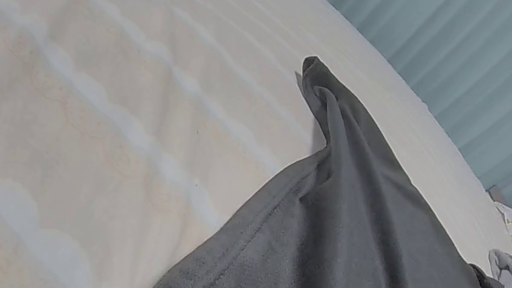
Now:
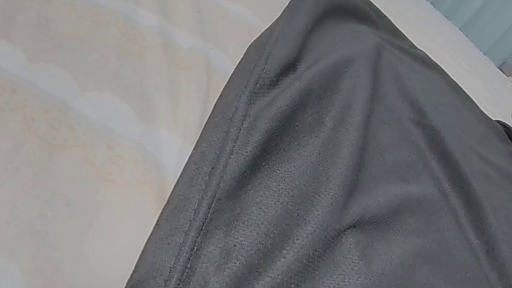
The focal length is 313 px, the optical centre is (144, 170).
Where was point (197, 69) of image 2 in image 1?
[173, 213]
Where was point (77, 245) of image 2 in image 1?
out of view
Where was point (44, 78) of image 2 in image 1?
[6, 201]
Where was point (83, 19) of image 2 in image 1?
[70, 126]
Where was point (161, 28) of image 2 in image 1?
[149, 152]
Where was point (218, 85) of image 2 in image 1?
[190, 235]
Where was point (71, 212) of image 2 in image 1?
out of view
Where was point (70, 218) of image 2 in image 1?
out of view
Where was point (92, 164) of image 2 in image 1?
out of view
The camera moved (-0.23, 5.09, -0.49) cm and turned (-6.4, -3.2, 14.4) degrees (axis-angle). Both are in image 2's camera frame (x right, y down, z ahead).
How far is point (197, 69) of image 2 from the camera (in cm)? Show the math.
Same point in image 1: (173, 213)
Lens distortion: small
Corrected for the turn = (173, 213) rotated by (6.4, 3.2, -14.4) degrees = (196, 168)
Shift in y = 168 - 69 = 99 px
Pixels from centre = 168 - 170 = -2 px
Depth = (focal length * move down - pixels from centre * move ahead) / shift = (313 * 5.09 - (-2) * (-0.49)) / 99 = (1593.17 - 0.98) / 99 = 1592.19 / 99 = 16.1 cm
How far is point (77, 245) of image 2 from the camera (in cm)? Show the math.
Same point in image 1: out of view, so can't triangulate
Estimated depth ~ 9.7 cm
